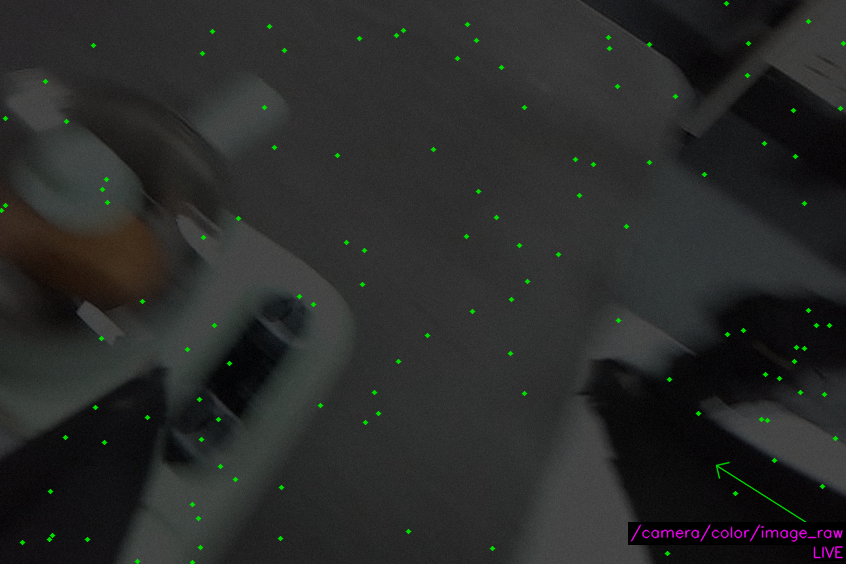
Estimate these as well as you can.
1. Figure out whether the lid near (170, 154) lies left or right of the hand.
left
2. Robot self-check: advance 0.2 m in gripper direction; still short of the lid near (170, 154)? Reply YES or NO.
YES.
